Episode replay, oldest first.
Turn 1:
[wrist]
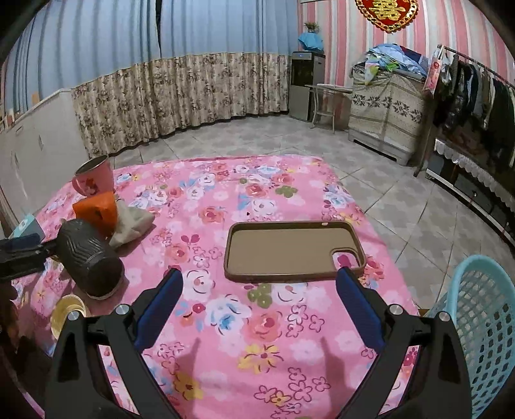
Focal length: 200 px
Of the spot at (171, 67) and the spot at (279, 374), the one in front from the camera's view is the spot at (279, 374).
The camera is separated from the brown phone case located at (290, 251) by 20.7 centimeters.
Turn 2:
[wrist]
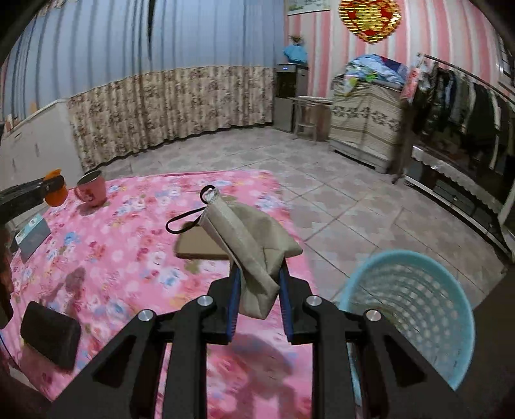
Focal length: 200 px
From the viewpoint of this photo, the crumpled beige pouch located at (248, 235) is 11.5 centimeters away.
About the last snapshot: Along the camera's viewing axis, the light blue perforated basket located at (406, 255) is 24.0 centimeters out.
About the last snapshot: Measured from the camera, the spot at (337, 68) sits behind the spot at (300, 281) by 182.3 centimeters.
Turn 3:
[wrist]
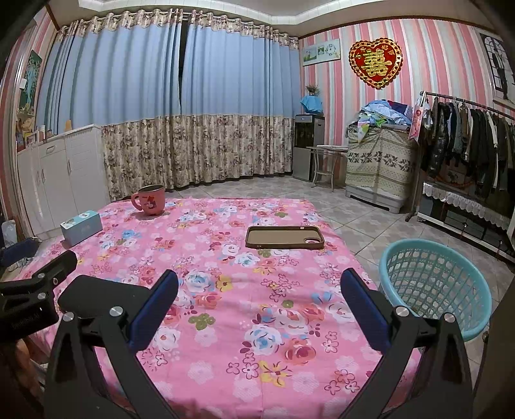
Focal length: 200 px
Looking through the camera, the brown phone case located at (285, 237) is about 38.5 centimeters away.
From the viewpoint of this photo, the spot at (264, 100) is 263.5 centimeters away.
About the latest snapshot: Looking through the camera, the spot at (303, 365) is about 14.6 centimeters away.
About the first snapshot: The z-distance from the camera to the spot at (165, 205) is 27.4 centimeters.
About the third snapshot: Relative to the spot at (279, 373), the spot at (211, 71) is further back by 195.7 centimeters.
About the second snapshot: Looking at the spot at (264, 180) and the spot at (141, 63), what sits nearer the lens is the spot at (264, 180).
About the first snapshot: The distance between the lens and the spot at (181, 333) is 13.7 centimeters.
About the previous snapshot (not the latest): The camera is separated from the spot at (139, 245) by 28.2 centimeters.
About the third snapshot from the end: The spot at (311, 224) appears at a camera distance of 23.2 centimeters.
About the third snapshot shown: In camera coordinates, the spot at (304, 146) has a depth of 284.8 centimeters.
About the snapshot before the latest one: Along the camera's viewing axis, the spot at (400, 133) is 145.0 centimeters out.
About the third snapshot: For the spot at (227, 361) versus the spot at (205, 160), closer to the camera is the spot at (227, 361).
